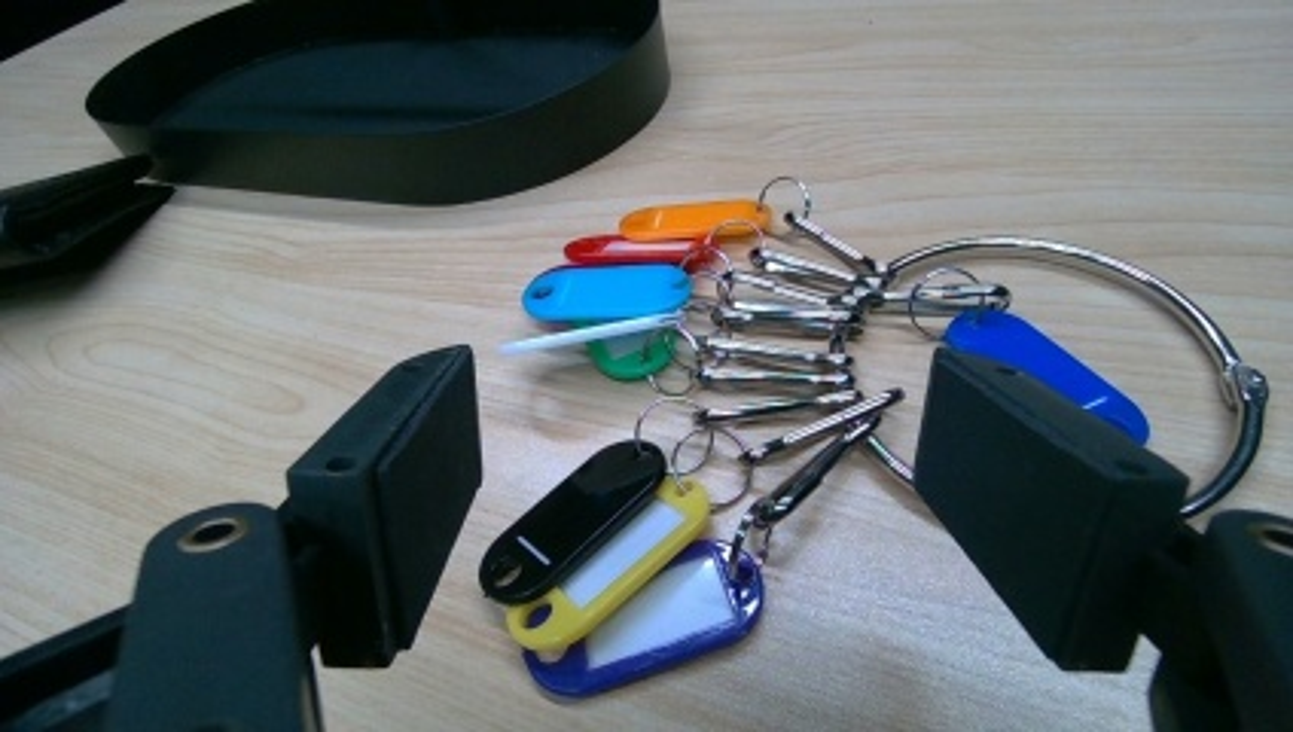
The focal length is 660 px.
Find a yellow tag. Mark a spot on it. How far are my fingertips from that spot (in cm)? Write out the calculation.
Where the fingertips would meet: pixel (697, 416), depth ≈ 11.2 cm
Yellow tag: pixel (559, 617), depth ≈ 12.4 cm
Ahead = object depth - fingertip depth = 12.4 - 11.2 = 1.2 cm
Right of the fingertips ≈ -2.5 cm
Down from the fingertips ≈ 3.9 cm
Total distance = √(ahead² + right² + down²) = √(1.2² + (-2.5)² + 3.9²) = 4.8 cm
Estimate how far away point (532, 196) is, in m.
0.239
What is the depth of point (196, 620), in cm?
5.4
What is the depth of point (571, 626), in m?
0.122
